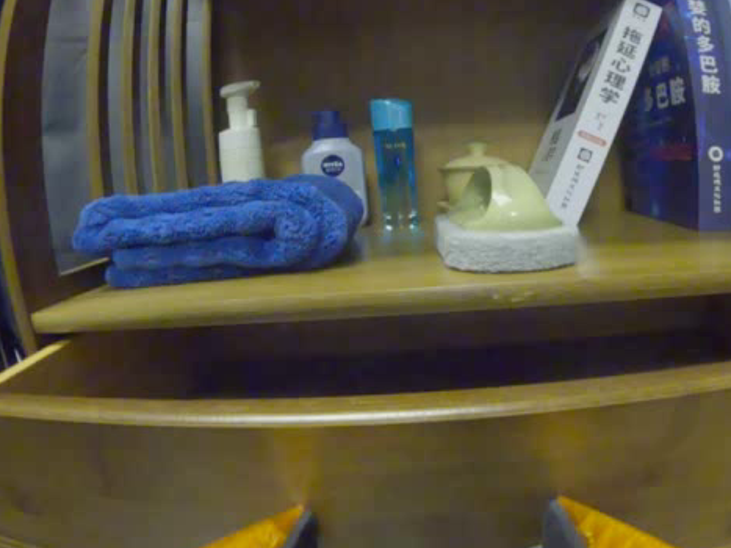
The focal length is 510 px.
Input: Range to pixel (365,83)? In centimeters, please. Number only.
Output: 54.8
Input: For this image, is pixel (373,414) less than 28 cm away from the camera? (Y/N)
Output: Y
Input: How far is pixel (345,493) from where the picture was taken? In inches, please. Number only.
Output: 5.4
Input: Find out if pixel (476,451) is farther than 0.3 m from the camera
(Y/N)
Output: N
